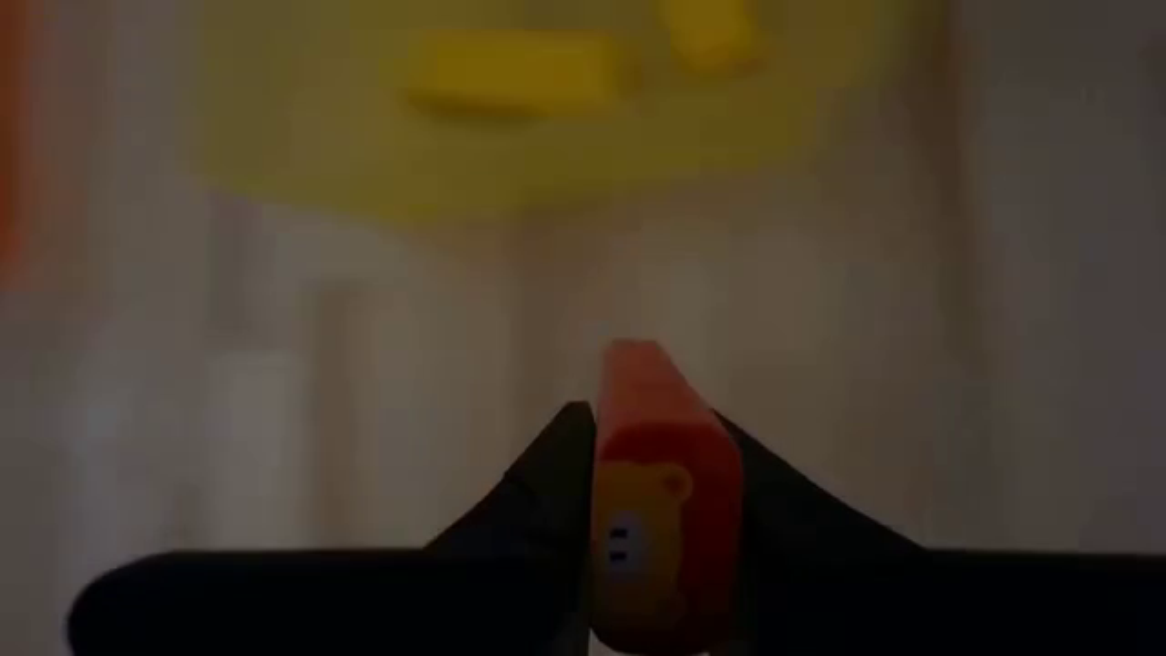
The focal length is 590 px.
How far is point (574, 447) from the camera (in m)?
0.09
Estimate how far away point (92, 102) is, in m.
0.27
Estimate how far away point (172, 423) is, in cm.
24.1
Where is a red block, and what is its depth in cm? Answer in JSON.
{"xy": [665, 492], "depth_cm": 6.6}
